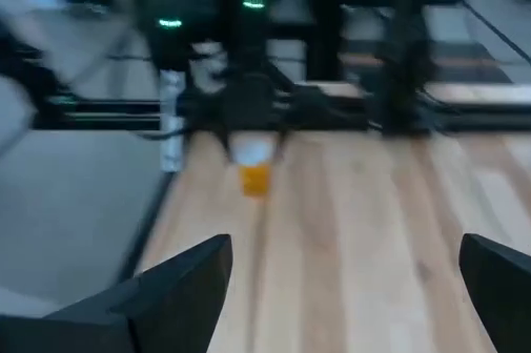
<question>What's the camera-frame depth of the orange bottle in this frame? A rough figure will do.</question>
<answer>around 453 millimeters</answer>
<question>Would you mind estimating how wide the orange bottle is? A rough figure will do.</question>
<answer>around 40 millimeters</answer>
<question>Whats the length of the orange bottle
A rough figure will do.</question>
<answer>around 78 millimeters</answer>
